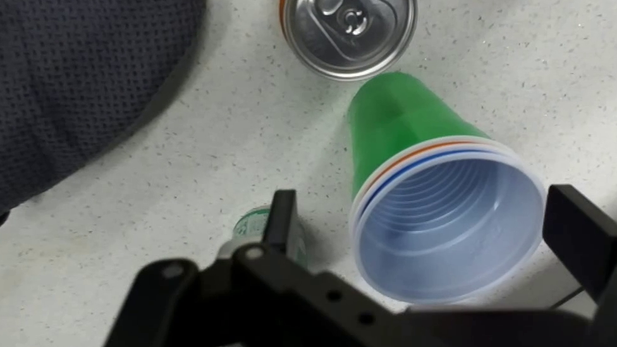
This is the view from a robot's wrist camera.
What's the distance to the spot at [163, 210] from the camera position? 36.1 cm
From where this photo was taken, how far away is the spot at [334, 118]? 32.5 cm
hey which is further back, the spot at [545, 8] or the spot at [602, 341] the spot at [545, 8]
distance camera the spot at [245, 44] 29.1 cm
Pick the farther one: the spot at [605, 319] or the spot at [556, 130]. the spot at [556, 130]
